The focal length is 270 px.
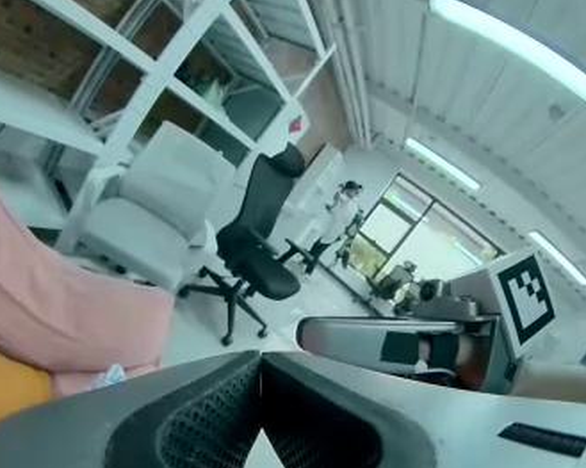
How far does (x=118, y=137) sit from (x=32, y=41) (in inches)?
31.47

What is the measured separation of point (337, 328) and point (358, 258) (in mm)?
5688

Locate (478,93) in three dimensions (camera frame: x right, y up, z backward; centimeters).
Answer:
(202.6, 146.7, -245.5)

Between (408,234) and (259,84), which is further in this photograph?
(408,234)

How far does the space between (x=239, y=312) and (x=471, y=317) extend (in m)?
2.018

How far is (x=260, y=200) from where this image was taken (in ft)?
5.769

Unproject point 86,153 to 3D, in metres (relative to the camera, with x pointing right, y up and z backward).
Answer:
(-1.351, 0.531, -1.425)

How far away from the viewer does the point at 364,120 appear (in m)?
4.217

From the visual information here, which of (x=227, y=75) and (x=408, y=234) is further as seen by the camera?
(x=408, y=234)

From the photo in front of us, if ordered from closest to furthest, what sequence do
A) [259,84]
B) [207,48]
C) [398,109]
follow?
[207,48], [259,84], [398,109]

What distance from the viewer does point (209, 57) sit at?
178.1 centimetres

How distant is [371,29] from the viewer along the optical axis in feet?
8.595

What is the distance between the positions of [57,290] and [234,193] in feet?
6.232

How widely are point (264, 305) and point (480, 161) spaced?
3.310m

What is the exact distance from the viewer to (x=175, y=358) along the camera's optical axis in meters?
1.188

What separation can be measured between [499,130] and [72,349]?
12.869 feet

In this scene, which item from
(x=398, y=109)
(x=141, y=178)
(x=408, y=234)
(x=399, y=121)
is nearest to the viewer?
(x=141, y=178)

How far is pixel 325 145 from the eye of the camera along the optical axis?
15.500 feet

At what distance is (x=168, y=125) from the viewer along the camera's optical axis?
1.233 metres

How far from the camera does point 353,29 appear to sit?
2.251 m

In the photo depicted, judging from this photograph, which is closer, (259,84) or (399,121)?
(259,84)

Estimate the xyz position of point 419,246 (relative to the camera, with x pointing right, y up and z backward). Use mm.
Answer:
(2602, -265, -5405)

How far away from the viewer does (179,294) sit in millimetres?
1623
